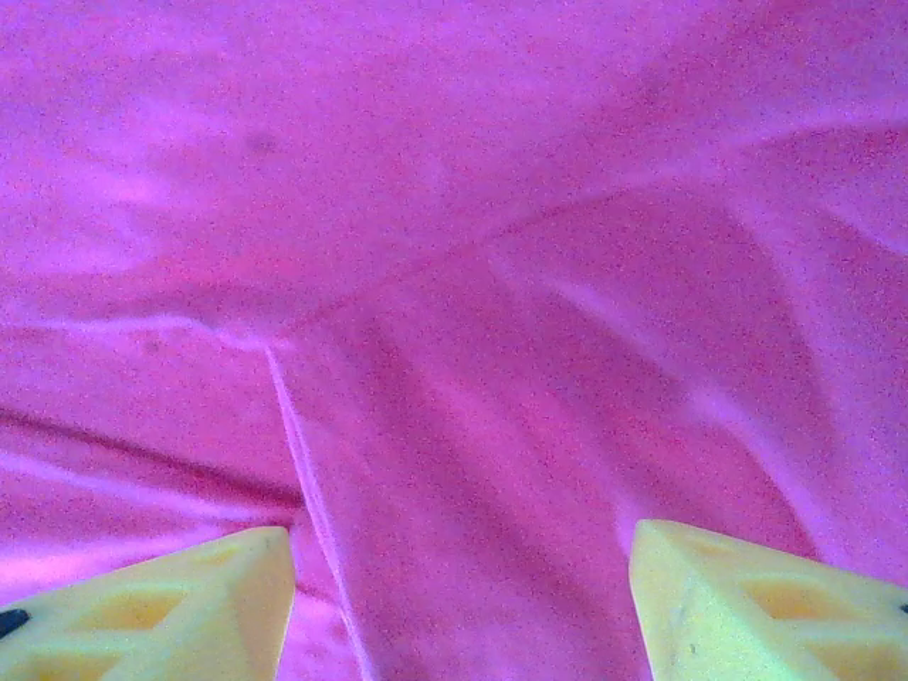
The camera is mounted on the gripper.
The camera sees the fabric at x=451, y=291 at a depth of 6 inches.
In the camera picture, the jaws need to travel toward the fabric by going up.
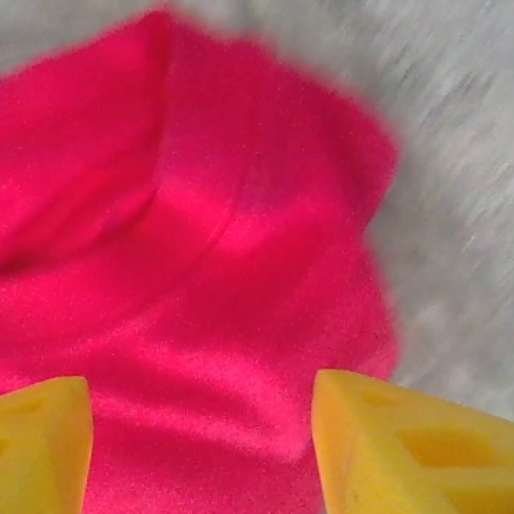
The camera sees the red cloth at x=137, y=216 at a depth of 6 inches.
